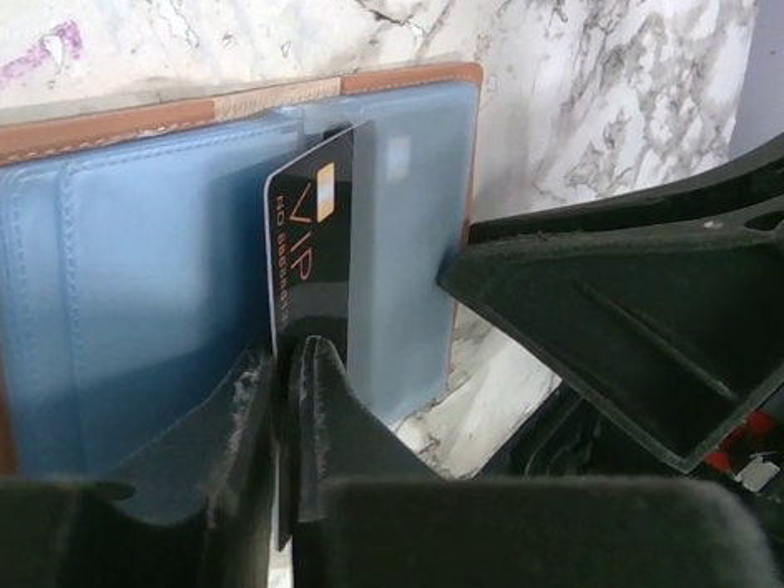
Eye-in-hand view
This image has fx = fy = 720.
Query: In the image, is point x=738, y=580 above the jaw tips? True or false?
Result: False.
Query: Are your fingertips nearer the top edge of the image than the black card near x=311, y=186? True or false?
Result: False.
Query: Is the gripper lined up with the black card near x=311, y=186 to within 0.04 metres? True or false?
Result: true
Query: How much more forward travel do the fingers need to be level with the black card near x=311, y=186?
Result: Something like 2.4 centimetres.
